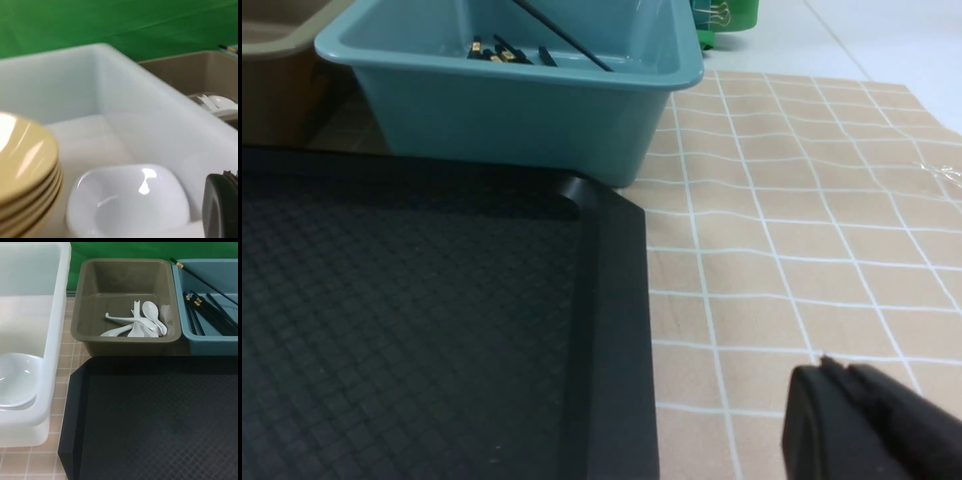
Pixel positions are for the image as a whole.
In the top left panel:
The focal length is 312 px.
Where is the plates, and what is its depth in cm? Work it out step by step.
Location: (129, 196)
Endpoints: (67, 204), (187, 197)
Apparent size = √((187 - 67)² + (204 - 197)²) = 120 px
Physical size ≈ 13.2 cm
Depth = focal length × physical size / apparent size = 312 × 13.2 / 120 = 34.3 cm
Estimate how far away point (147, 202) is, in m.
0.363
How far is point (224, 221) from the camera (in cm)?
8.6
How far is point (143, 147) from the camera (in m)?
0.463
